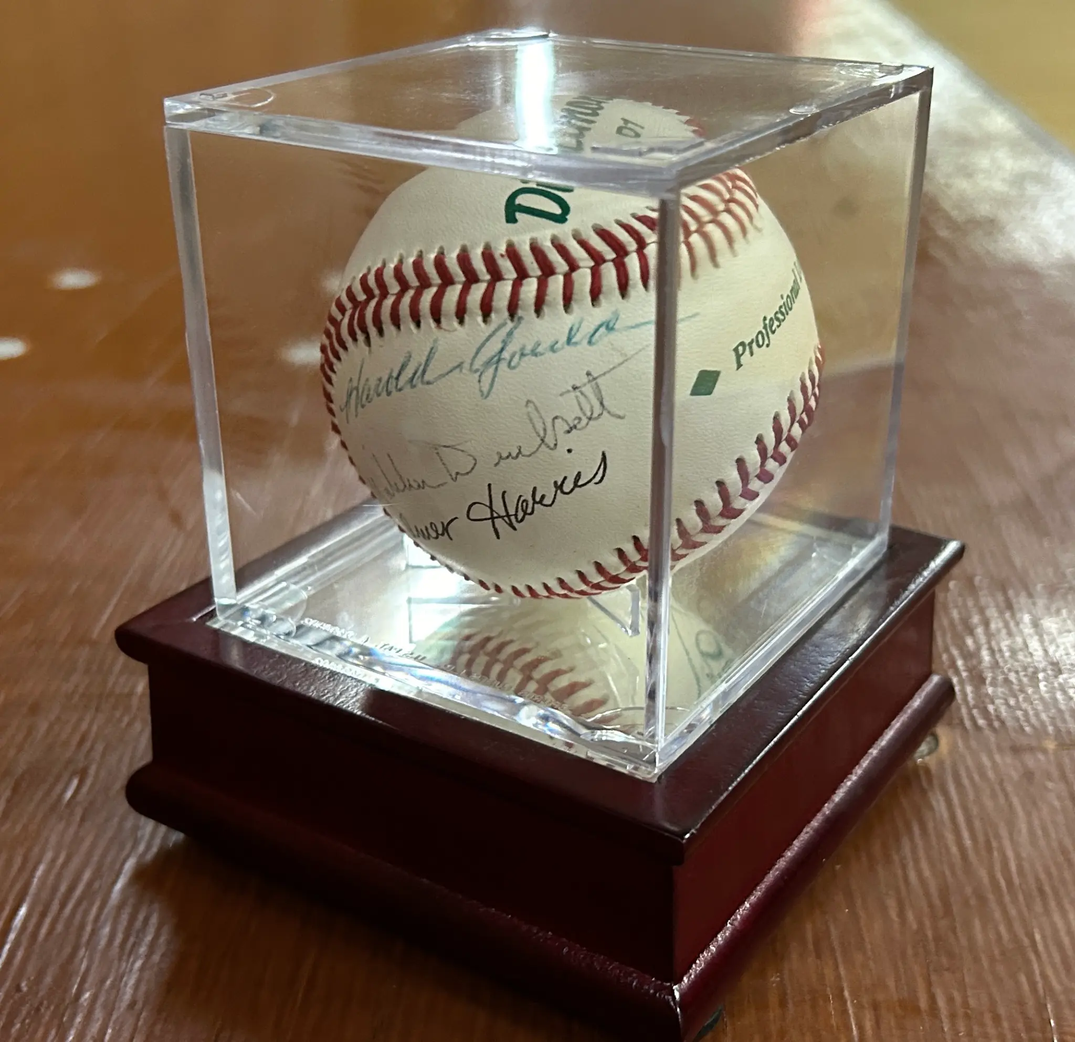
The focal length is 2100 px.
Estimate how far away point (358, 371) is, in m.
0.32
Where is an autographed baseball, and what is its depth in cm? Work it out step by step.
Pixel: (567, 364)
Edges: (330, 407), (812, 316)
Apparent span = sqrt((812 - 330)^2 + (407 - 316)^2) = 491 px
Actual span: about 7.1 cm
Depth = focal length * actual span / apparent span = 2100 * 7.1 / 491 = 30.4 cm
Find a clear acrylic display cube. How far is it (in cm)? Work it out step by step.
Pixel: (547, 365)
Edges: (198, 424), (902, 305)
Apparent span = sqrt((902 - 198)^2 + (424 - 305)^2) = 714 px
Actual span: about 10.9 cm
Depth = focal length * actual span / apparent span = 2100 * 10.9 / 714 = 32.1 cm
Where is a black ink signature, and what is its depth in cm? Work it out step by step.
Pixel: (530, 499)
Edges: (467, 519), (608, 471)
Apparent span = sqrt((608 - 467)^2 + (519 - 471)^2) = 149 px
Actual span: about 2.2 cm
Depth = focal length * actual span / apparent span = 2100 * 2.2 / 149 = 31.0 cm
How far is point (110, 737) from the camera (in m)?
0.36
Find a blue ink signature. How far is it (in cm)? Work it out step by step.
Pixel: (482, 358)
Edges: (346, 393), (695, 316)
Apparent span = sqrt((695 - 346)^2 + (393 - 316)^2) = 357 px
Actual span: about 5.1 cm
Depth = focal length * actual span / apparent span = 2100 * 5.1 / 357 = 30.0 cm
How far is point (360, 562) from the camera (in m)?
0.36
